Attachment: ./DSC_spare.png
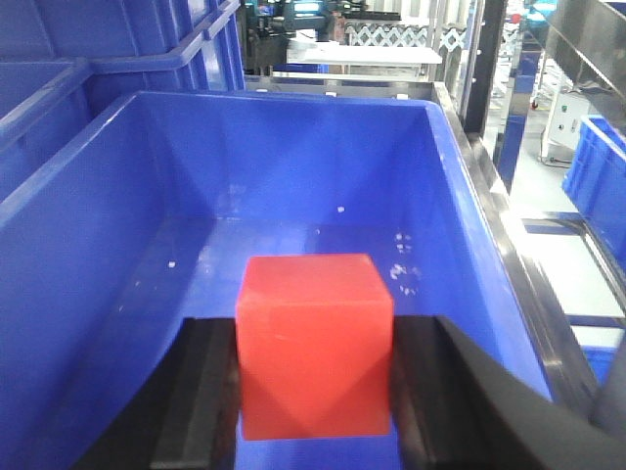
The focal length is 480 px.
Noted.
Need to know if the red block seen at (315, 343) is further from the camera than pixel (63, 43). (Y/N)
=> N
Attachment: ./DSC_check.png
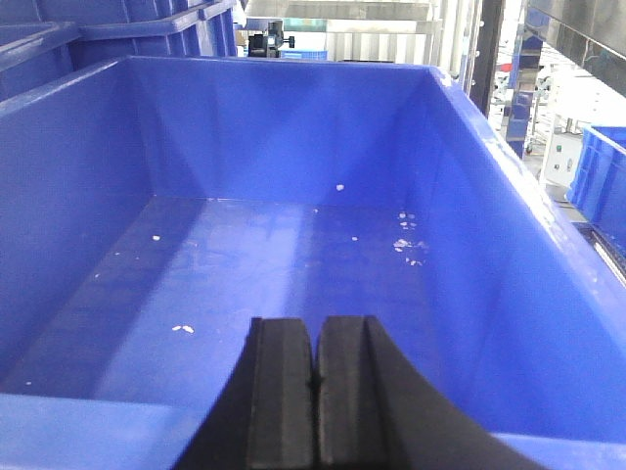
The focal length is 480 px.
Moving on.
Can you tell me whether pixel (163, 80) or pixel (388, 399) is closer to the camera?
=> pixel (388, 399)
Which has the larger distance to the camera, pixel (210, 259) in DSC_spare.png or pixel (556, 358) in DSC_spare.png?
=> pixel (210, 259) in DSC_spare.png
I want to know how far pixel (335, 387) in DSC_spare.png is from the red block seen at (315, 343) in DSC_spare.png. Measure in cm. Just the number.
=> 1.3
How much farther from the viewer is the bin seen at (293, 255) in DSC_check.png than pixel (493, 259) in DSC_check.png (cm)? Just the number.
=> 21.3
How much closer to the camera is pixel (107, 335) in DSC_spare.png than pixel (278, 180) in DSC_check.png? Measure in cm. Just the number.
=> 10.3
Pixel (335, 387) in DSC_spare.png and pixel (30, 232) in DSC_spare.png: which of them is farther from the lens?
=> pixel (30, 232) in DSC_spare.png
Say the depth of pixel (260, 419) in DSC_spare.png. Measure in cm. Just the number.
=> 11.3
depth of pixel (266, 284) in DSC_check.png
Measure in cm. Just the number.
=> 44.2
